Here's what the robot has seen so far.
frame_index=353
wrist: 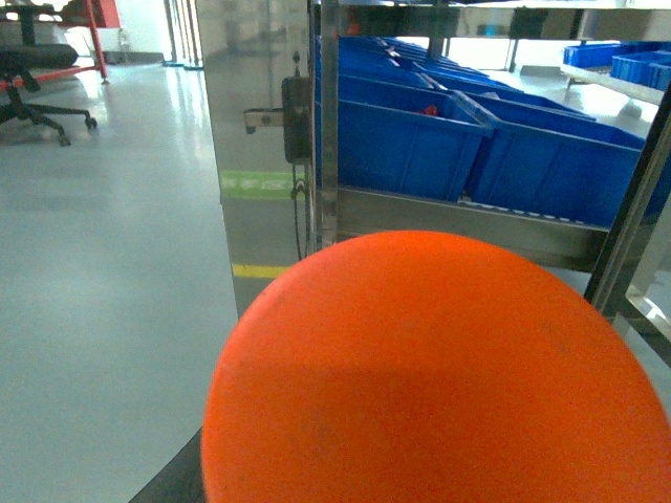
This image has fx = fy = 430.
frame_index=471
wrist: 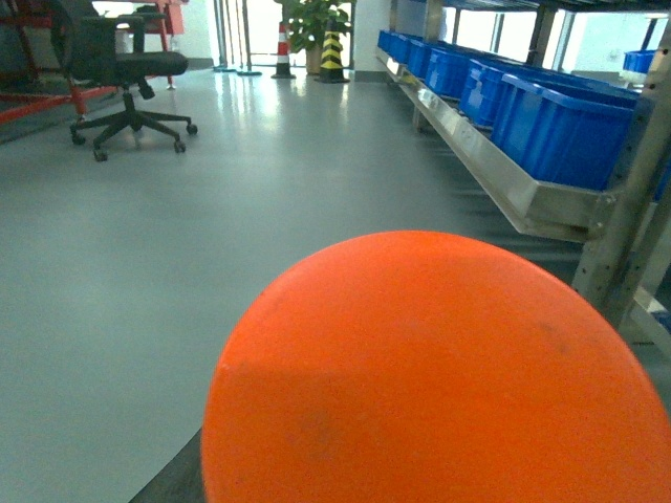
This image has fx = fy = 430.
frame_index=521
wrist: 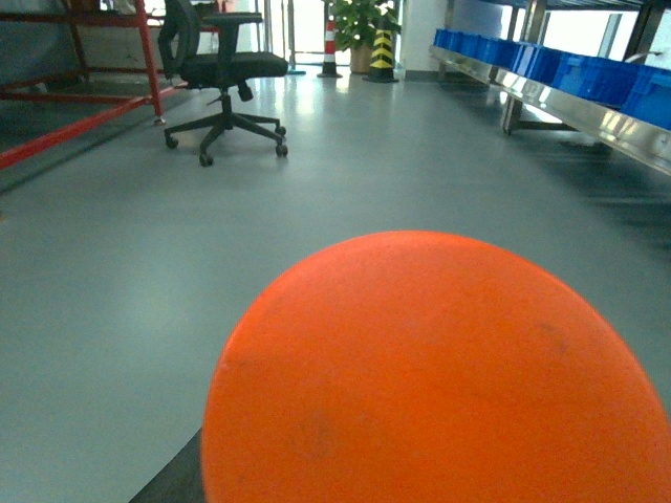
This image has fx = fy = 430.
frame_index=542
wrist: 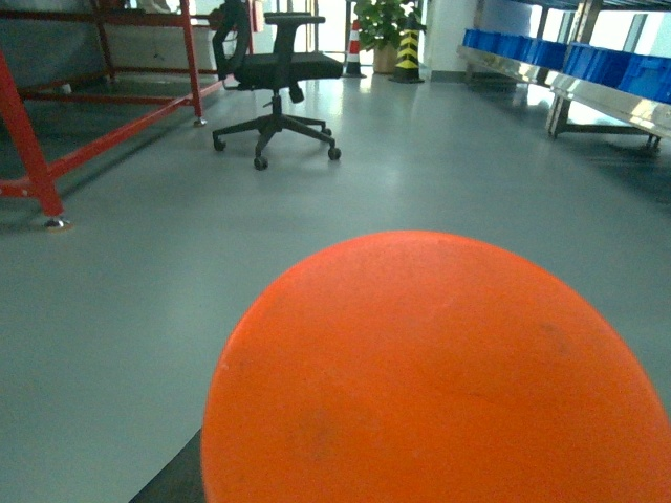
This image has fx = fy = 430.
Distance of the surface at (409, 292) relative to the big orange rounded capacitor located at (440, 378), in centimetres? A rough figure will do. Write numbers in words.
Two centimetres.
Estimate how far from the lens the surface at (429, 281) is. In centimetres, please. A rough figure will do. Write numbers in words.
Nine centimetres.
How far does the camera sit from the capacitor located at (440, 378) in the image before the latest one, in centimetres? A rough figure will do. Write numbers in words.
Eight centimetres.
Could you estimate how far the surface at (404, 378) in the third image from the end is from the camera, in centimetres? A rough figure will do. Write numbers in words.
Seven centimetres.
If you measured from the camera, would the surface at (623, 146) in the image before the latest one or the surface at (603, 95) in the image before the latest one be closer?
The surface at (623, 146) in the image before the latest one.
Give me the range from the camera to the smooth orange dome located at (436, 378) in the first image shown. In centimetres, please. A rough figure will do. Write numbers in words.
Six centimetres.
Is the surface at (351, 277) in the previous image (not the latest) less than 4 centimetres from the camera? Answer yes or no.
No.
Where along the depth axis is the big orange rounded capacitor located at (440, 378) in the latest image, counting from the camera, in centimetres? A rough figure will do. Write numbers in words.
Eight centimetres.
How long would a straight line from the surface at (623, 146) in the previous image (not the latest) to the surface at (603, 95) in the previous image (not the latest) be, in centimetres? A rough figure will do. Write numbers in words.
Thirty-five centimetres.
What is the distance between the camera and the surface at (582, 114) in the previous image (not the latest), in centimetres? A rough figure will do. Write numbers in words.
One hundred fifty-eight centimetres.
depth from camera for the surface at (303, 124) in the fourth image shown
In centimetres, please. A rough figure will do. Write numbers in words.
Two hundred twelve centimetres.
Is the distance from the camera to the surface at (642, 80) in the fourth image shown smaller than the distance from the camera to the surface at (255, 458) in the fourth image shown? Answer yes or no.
No.
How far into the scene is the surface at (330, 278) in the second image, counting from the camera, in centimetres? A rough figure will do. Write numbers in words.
Nine centimetres.
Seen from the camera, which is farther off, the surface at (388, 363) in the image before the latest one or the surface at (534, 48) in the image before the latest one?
The surface at (534, 48) in the image before the latest one.
